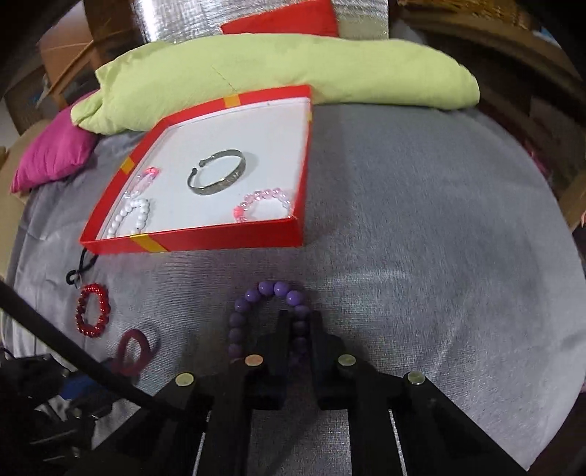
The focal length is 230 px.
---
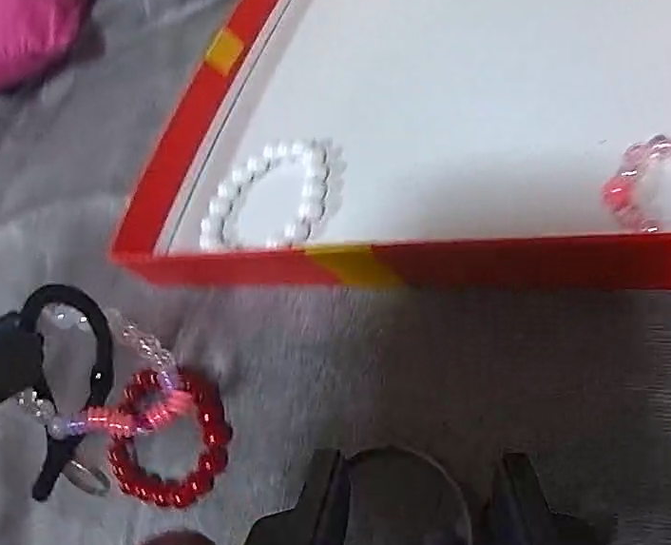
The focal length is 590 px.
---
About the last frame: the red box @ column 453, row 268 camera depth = 16.7 cm
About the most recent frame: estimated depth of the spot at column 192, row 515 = 19.2 cm
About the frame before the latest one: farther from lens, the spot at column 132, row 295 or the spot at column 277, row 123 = The spot at column 277, row 123
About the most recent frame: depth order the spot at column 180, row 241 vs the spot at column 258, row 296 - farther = The spot at column 180, row 241
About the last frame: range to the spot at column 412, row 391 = 17.0 cm
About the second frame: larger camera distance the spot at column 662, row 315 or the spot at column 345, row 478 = The spot at column 662, row 315
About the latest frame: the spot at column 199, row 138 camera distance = 29.7 cm
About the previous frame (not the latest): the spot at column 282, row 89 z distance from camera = 26.1 cm
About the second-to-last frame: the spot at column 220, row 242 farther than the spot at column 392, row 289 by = 2.2 cm
